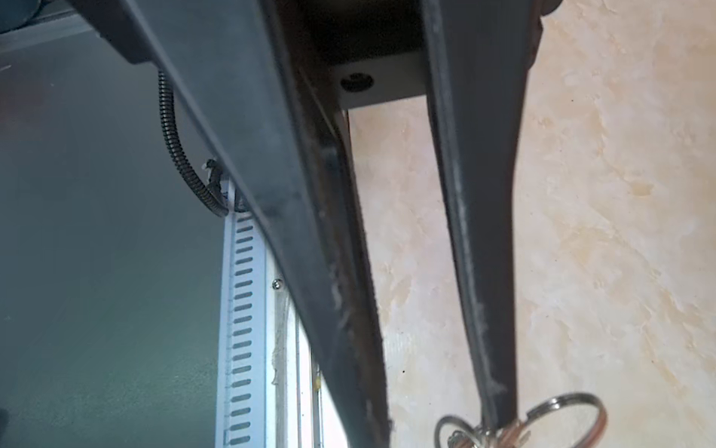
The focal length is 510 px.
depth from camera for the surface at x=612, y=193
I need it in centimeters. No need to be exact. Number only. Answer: 43
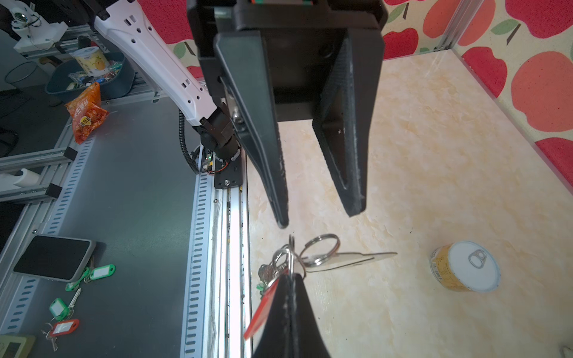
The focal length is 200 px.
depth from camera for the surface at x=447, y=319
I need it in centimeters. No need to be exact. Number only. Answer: 35
